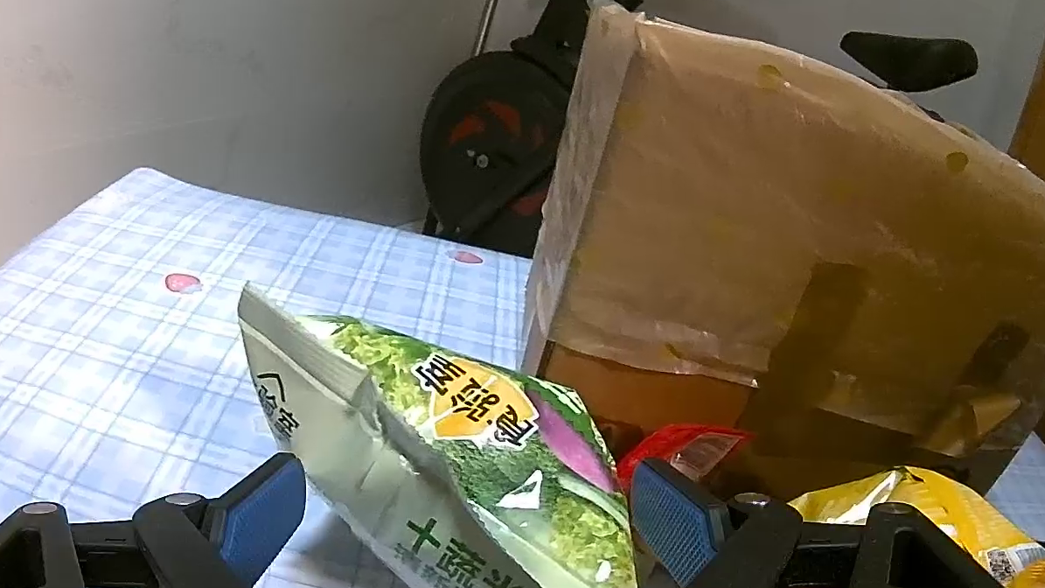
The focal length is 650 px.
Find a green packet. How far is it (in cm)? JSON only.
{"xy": [476, 475], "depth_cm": 17.1}
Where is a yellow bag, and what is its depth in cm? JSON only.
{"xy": [961, 514], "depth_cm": 16.9}
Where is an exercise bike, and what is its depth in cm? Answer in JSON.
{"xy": [495, 120], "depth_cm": 130.6}
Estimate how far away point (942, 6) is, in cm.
90.9
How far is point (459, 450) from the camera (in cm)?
17.4
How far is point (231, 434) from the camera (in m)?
0.306
